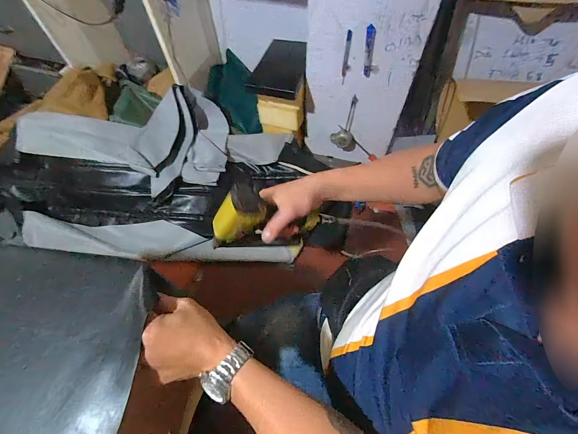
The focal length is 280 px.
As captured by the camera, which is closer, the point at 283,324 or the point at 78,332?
the point at 78,332

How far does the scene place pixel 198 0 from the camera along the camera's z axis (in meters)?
0.977

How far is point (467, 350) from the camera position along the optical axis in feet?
0.754

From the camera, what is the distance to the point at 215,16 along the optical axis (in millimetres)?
1038

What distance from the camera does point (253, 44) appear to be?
111.6 centimetres

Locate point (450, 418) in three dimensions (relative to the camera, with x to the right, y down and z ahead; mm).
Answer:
(132, 165, 234)

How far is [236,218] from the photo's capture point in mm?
403

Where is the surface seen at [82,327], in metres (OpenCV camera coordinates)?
(-0.246, 0.131, 0.339)

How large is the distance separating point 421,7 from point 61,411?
966mm

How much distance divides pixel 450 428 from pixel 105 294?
39.5 cm

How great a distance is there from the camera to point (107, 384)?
0.315 meters

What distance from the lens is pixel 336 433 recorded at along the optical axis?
0.301 meters

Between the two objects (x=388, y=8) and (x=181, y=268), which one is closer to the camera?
(x=388, y=8)

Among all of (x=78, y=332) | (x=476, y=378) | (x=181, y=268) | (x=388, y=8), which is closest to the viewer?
(x=476, y=378)

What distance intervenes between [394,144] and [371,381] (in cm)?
85.4

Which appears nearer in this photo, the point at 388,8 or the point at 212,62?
the point at 388,8

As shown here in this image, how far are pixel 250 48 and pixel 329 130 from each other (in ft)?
1.564

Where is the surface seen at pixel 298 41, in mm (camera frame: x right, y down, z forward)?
(33, -619, 1006)

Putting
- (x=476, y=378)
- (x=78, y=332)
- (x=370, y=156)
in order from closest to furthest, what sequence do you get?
(x=476, y=378) → (x=78, y=332) → (x=370, y=156)

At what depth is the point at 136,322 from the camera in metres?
0.332

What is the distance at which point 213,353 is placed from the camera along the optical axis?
337 millimetres

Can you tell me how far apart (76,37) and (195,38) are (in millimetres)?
463

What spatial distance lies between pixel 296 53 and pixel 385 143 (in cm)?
46.1
